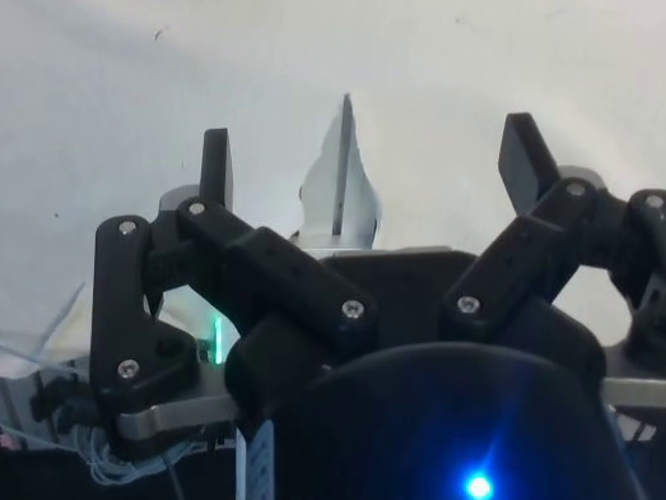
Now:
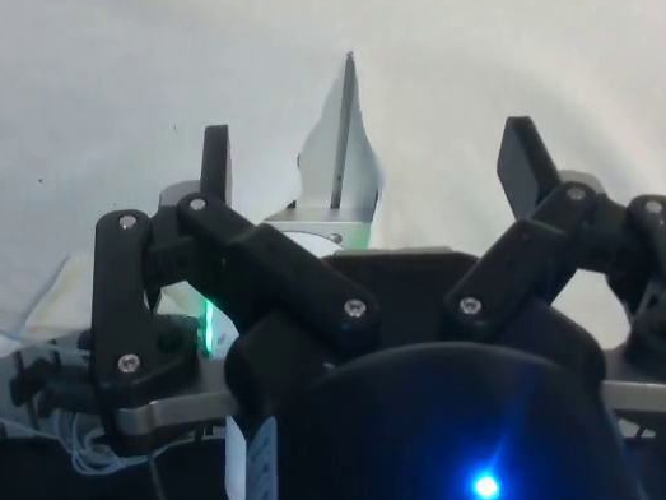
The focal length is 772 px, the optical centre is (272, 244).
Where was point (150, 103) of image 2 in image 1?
[159, 143]
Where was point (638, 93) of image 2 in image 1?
[625, 124]
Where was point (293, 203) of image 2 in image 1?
[296, 233]
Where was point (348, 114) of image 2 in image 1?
[346, 149]
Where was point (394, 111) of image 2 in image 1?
[390, 145]
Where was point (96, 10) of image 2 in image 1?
[106, 61]
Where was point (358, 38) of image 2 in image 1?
[355, 80]
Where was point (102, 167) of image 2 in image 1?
[114, 202]
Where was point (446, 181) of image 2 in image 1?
[442, 208]
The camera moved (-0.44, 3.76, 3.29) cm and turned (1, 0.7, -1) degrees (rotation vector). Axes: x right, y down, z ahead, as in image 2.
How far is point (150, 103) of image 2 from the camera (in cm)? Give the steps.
Match in image 1: (159, 143)
Lens distortion: small
Corrected for the turn = (159, 143) rotated by (-1, -0.7, 1) degrees = (151, 154)
Shift in y = 154 - 103 = 51 px
Pixels from centre = 154 - 244 = -90 px
Depth = (focal length · move down - pixels from centre · move ahead) / shift = (772 · 3.76 - (-90) · 3.29) / 51 = (2902.72 - (-296.1)) / 51 = 3198.82 / 51 = 62.7 cm
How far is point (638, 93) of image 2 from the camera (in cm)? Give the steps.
Match in image 1: (625, 124)
Lens distortion: small
Corrected for the turn = (625, 124) rotated by (-1, -0.7, 1) degrees = (615, 144)
Shift in y = 144 - 93 = 51 px
Pixels from centre = 144 - 244 = -100 px
Depth = (focal length · move down - pixels from centre · move ahead) / shift = (772 · 3.76 - (-100) · 3.29) / 51 = (2902.72 - (-329)) / 51 = 3231.72 / 51 = 63.4 cm
